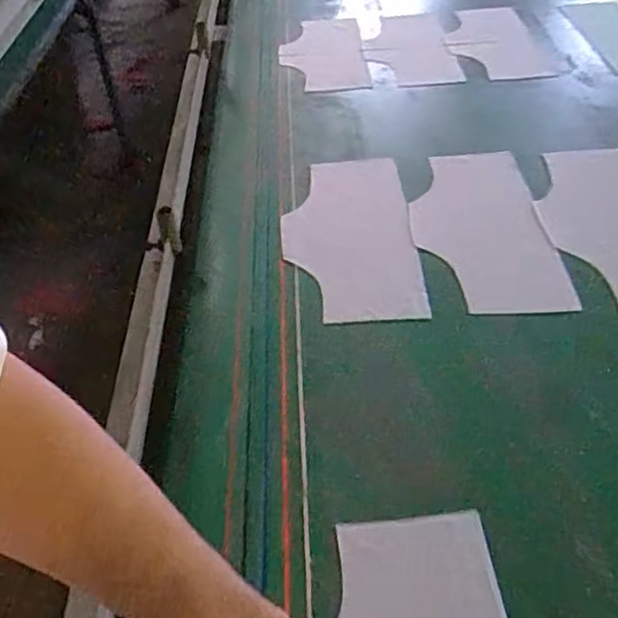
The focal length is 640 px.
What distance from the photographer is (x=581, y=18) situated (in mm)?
1238

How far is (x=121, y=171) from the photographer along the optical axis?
7.052 feet

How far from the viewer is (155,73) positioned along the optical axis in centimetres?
256.2

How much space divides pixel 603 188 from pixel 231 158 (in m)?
0.52

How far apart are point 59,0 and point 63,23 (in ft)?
0.36

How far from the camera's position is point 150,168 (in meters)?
1.97

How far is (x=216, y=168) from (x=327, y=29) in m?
0.45

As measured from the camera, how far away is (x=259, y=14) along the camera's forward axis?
47.02 inches

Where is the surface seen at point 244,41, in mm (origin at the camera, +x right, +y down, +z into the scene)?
(-119, -494, 1176)

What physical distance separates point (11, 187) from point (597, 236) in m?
1.87

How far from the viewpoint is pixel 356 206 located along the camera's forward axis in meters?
0.79

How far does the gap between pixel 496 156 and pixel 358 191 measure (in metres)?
0.20

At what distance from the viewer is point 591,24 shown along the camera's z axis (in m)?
1.24

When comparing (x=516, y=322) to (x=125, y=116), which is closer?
(x=516, y=322)

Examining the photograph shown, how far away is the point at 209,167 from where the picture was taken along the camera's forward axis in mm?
945

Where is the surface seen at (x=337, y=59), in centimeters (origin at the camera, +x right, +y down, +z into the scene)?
(5.1, -44.9, 114.7)

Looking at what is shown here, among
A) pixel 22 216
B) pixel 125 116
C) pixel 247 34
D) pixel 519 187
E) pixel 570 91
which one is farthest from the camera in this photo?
pixel 125 116

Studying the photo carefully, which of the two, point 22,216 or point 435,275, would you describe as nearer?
point 435,275

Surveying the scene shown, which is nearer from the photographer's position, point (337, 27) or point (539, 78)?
point (539, 78)

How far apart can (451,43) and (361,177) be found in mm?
506

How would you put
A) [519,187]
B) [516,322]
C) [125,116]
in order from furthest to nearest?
[125,116] > [519,187] > [516,322]

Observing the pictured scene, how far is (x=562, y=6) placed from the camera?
1213mm

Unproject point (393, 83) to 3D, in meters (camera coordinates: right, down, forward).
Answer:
(0.137, -0.364, 1.029)
